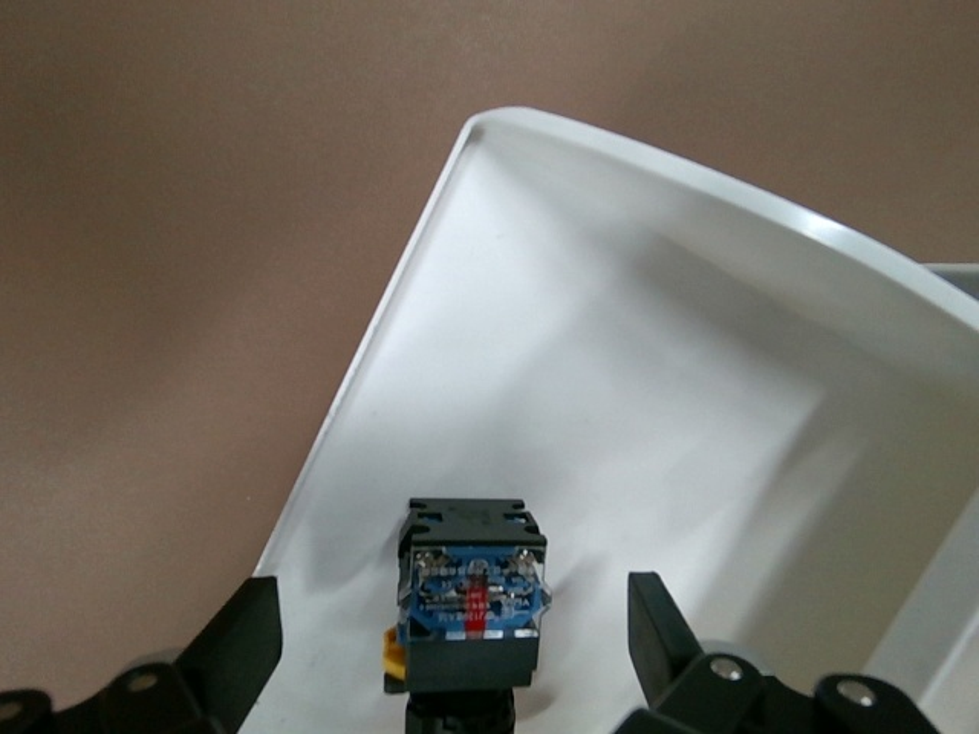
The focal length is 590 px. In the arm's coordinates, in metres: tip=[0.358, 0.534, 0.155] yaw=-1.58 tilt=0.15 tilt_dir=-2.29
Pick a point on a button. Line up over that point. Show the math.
Button: at (470, 598)
Where the gripper would land: (454, 584)
Error right in the picture: about 0.003 m
Error up in the picture: about 0.011 m, ignoring height (the point only appears below the landing spot because of the viewpoint)
Picture right, in the arm's axes = (cos(yaw), sin(yaw)) = (cos(-1.58), sin(-1.58)) = (-0.009, -1.000)
Picture up, in the arm's axes = (-sin(yaw), cos(yaw)) = (1.000, -0.009)
Move = error right * picture right + error up * picture up = 0.003 * (-0.009, -1.000) + 0.011 * (1.000, -0.009) = (0.011, -0.003) m
New position = tip + move = (0.358, 0.534) + (0.011, -0.003) = (0.369, 0.531) m
Distance to move = sqrt(0.011^2 + (-0.003)^2) = 0.011 m
Lined up before moving (within 0.02 m)? 0.011 < 0.02, so yes
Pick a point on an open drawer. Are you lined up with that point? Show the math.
Open drawer: at (643, 383)
Where the gripper would land: (454, 584)
Error right in the picture: about 0.056 m
Error up in the picture: about 0.054 m
Picture right, in the arm's axes = (cos(yaw), sin(yaw)) = (cos(-1.58), sin(-1.58)) = (-0.009, -1.000)
Picture up, in the arm's axes = (-sin(yaw), cos(yaw)) = (1.000, -0.009)
Move = error right * picture right + error up * picture up = 0.056 * (-0.009, -1.000) + 0.054 * (1.000, -0.009) = (0.053, -0.056) m
New position = tip + move = (0.358, 0.534) + (0.053, -0.056) = (0.411, 0.478) m
Distance to move = sqrt(0.053^2 + (-0.056)^2) = 0.077 m
Lined up (within 0.02 m)? 0.077 >= 0.02, so no
